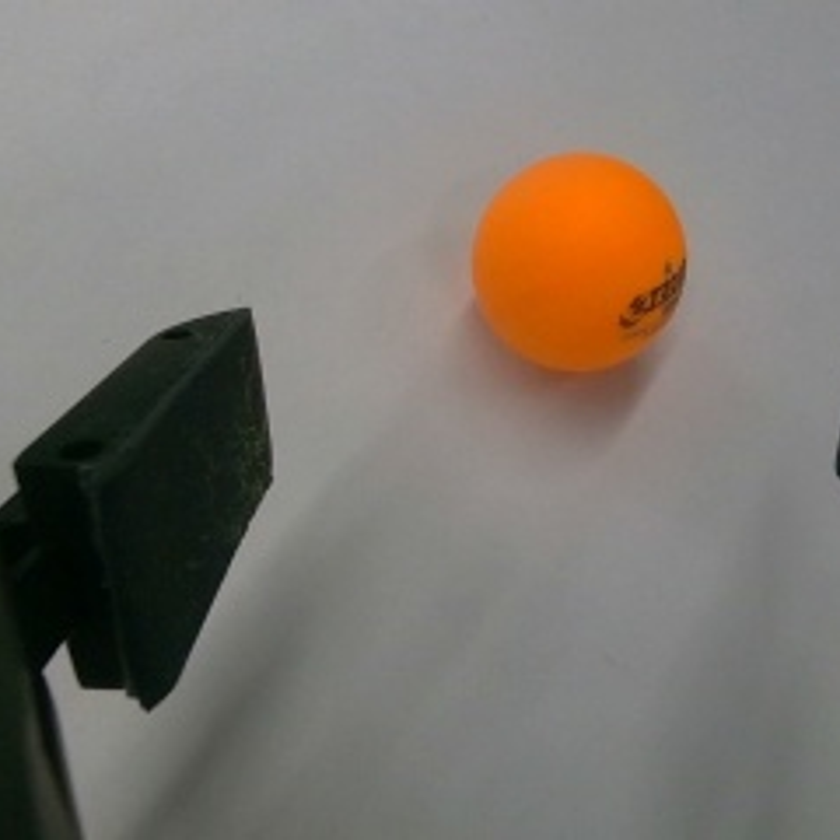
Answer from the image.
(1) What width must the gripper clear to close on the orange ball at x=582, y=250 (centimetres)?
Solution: 3.6 centimetres
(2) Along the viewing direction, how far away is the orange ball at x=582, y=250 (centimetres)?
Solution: 12.5 centimetres
